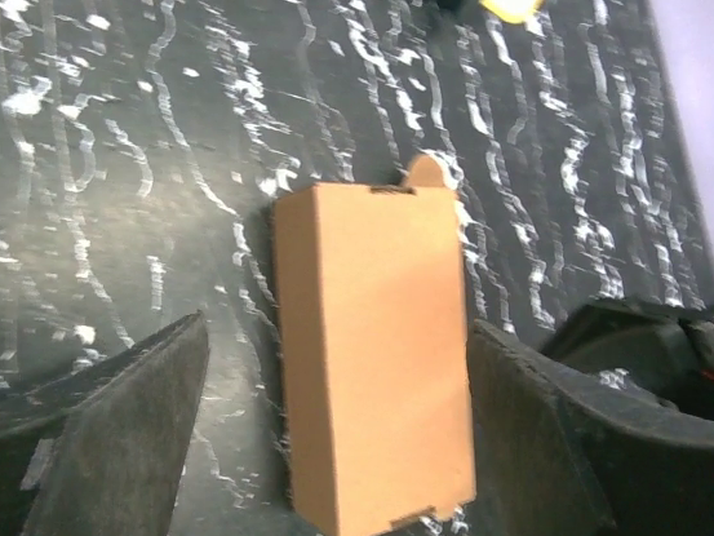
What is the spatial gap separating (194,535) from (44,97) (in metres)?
0.228

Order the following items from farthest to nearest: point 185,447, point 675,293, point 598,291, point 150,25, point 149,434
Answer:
point 675,293, point 598,291, point 150,25, point 185,447, point 149,434

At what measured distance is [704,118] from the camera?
0.626m

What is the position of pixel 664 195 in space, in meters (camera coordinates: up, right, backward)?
(0.081, 0.344, -0.573)

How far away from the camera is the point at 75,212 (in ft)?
0.768

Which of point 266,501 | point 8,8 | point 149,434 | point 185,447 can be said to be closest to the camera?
point 149,434

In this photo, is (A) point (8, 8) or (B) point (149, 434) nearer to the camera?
(B) point (149, 434)

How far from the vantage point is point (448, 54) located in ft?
1.267

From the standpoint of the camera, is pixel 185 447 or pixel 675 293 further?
pixel 675 293

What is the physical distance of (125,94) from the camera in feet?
0.821

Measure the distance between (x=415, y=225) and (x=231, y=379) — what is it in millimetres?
131

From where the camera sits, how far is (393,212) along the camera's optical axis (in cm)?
27.3

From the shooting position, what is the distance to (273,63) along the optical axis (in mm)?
299

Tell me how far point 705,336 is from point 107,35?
32.0 centimetres

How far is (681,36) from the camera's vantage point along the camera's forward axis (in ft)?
2.011

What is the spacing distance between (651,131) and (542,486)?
0.587 meters

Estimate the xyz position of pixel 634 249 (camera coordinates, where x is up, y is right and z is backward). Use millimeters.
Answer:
(19, 286, -528)

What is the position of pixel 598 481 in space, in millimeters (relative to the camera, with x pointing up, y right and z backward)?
(-30, 34, -72)

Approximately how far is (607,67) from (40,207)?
0.526m

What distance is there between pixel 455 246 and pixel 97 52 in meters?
0.214

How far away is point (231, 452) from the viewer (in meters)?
0.271

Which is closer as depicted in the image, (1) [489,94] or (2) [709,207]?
(1) [489,94]

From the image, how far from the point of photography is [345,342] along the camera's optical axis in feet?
0.836
